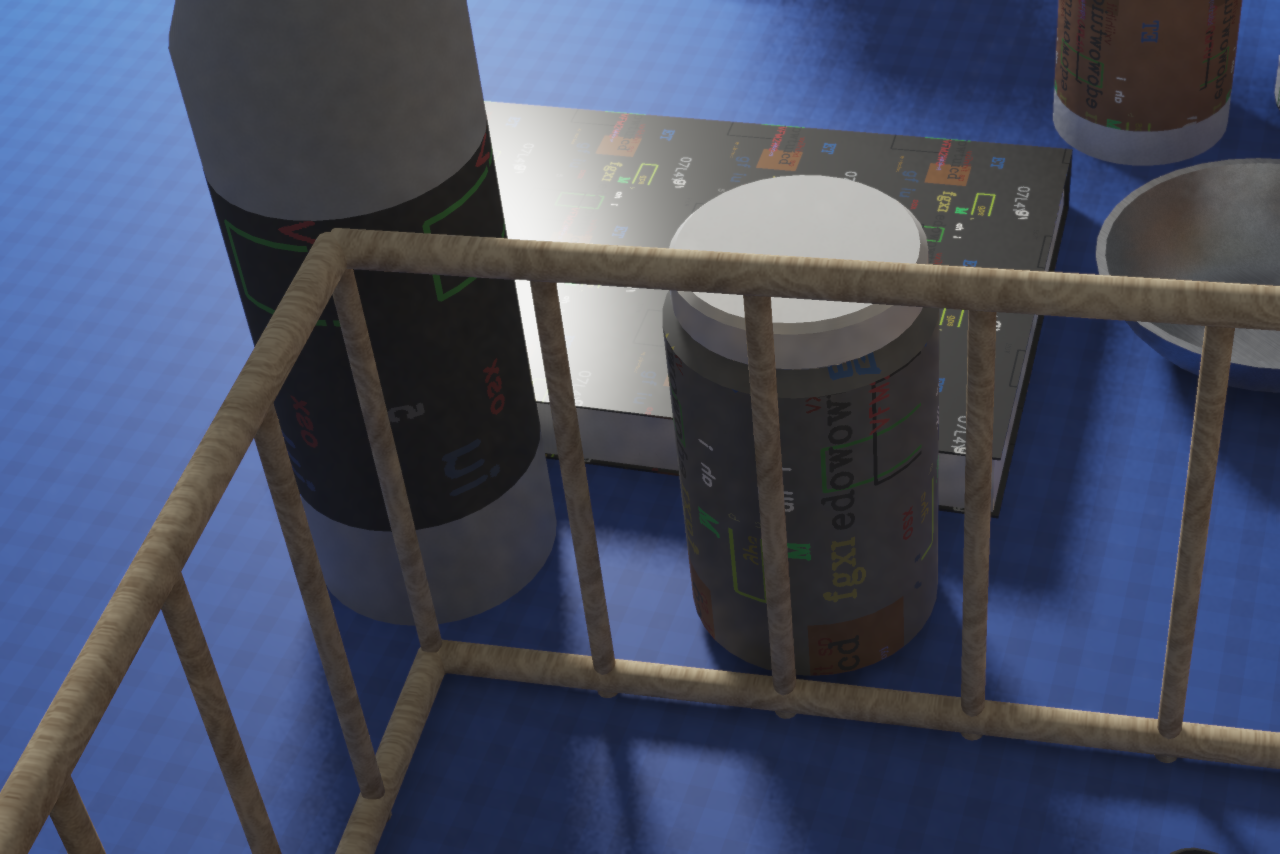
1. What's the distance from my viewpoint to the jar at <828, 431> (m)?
About 0.499 m.
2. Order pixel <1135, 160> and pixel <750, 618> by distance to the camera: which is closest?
Pixel <750, 618>.
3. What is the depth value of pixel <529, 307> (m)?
About 0.668 m.
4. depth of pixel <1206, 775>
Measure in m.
About 0.529 m.
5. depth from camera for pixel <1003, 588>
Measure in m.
About 0.587 m.
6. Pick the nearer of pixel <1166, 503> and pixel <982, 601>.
Pixel <982, 601>.
